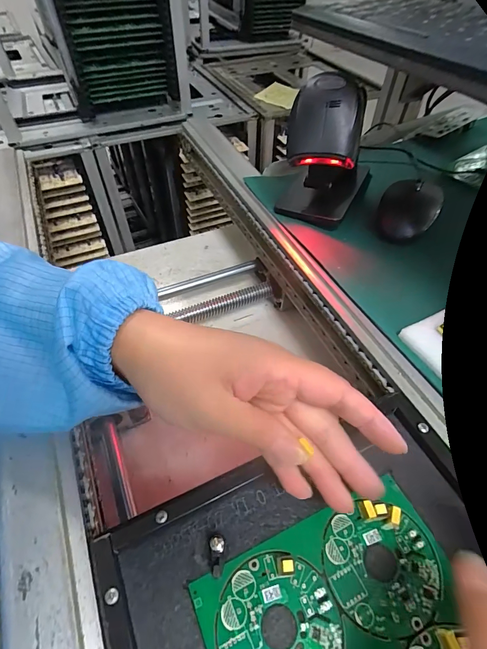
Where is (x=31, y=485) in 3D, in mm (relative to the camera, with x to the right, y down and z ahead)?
(-135, 103, 221)

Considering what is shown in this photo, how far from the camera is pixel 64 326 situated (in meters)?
0.18

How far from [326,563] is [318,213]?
33.1 centimetres

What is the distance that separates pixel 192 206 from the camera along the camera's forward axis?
743mm

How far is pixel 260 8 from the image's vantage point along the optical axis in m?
0.97

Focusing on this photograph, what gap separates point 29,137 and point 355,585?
29.25 inches

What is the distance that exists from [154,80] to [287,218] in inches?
17.66

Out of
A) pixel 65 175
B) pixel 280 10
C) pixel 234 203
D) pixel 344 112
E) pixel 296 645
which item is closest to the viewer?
pixel 296 645

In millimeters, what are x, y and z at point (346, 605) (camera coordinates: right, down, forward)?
(58, 157, 194)

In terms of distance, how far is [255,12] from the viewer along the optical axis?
3.229 feet

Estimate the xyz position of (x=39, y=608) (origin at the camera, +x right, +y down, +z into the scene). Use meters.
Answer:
(-0.108, 0.150, 0.183)

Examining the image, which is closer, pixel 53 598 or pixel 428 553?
pixel 53 598

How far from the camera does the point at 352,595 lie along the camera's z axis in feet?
0.65

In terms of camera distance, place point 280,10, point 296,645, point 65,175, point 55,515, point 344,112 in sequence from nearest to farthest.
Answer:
point 296,645
point 55,515
point 344,112
point 65,175
point 280,10

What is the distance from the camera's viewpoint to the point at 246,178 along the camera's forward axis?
451 mm

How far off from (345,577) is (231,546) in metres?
0.07

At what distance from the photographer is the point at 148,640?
0.605 ft

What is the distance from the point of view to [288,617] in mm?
191

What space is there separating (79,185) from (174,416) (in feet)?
1.94

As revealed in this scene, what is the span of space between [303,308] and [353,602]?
250 millimetres

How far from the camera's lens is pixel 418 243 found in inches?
14.67

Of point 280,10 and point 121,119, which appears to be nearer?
point 121,119
